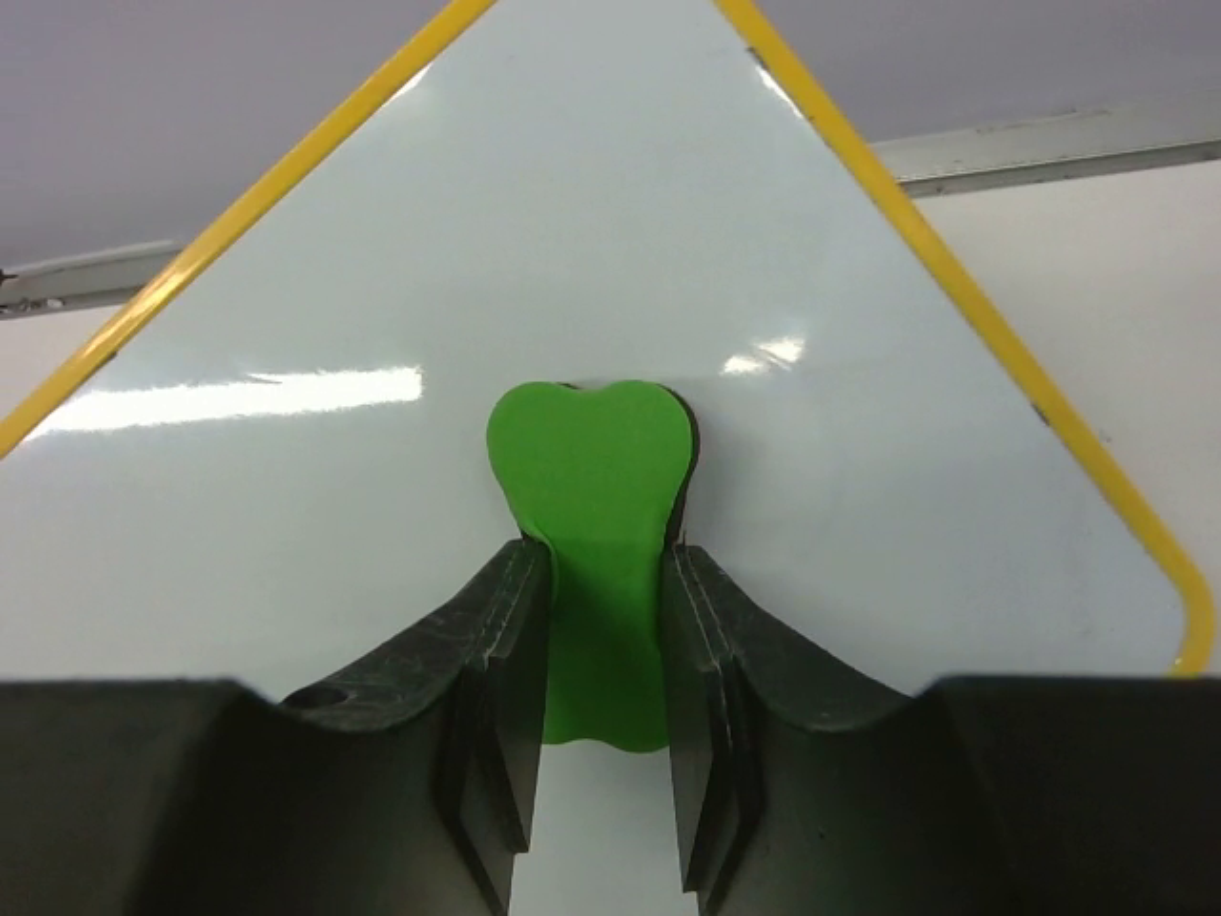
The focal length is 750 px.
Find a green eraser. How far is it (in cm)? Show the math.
Position in the image: (592, 466)
Endpoints: (592, 390), (592, 737)
Size in pixels = 737 - 390 = 347 px
Physical size ≈ 6.6 cm
Depth = focal length × physical size / size in pixels = 750 × 6.6 / 347 = 14.3 cm
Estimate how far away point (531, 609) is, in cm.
11.7
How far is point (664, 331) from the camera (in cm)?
15.7
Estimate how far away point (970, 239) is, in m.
0.245
